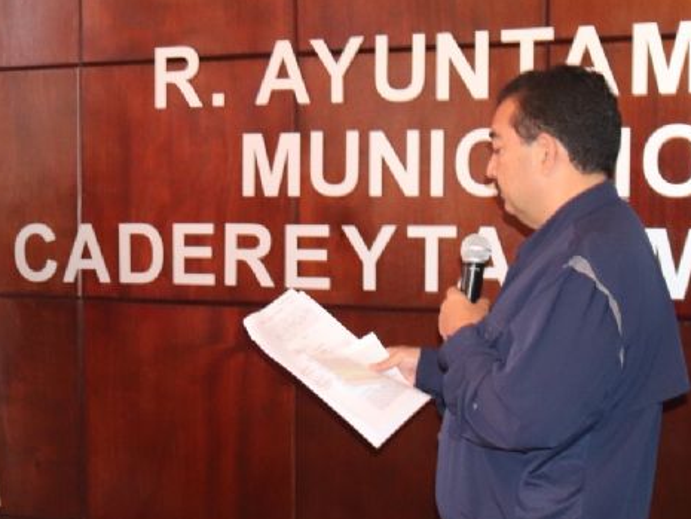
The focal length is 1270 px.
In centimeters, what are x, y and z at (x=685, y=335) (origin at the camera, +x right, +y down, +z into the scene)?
(81, 18, 316)

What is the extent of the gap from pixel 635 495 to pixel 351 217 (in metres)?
1.24

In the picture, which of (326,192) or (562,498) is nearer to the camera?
(562,498)

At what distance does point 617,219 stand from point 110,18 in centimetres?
176

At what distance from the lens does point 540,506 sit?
2.38 m

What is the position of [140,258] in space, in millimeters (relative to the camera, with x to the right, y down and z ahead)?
(-586, -5, 3609)

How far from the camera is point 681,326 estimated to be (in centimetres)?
316

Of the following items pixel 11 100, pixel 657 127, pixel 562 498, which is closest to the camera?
pixel 562 498

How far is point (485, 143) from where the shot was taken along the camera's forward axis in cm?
328

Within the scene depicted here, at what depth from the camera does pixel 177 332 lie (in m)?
3.58

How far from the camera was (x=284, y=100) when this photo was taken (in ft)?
11.3

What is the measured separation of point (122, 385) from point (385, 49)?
1216 millimetres

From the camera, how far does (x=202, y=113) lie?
11.6ft

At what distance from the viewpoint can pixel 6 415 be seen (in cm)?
378

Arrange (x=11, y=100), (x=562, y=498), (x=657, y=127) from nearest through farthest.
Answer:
(x=562, y=498) → (x=657, y=127) → (x=11, y=100)

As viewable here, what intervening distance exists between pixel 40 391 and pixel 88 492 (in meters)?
0.34

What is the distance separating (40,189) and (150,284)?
46 cm

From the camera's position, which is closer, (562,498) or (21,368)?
(562,498)

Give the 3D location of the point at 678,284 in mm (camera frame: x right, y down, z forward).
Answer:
(789, 62, 3150)

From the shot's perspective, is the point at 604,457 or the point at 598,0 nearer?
the point at 604,457

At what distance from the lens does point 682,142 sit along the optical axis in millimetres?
3142

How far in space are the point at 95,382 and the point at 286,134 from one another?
0.93m

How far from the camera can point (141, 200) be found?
3601mm
